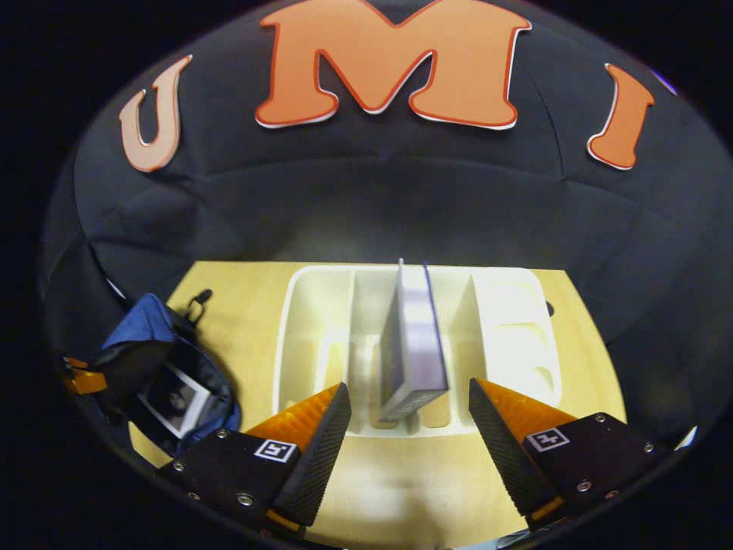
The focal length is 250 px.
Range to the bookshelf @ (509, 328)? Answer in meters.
Looks like 0.259 m.
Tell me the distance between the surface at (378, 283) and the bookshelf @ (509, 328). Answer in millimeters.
186 mm
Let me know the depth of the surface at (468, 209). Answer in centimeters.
I'd estimate 37.6 cm.
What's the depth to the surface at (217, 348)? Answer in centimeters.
That's 42.7 cm.
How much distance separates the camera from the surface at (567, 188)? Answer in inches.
The camera is 11.1 in from the surface at (567, 188).
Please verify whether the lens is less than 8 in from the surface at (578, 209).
no
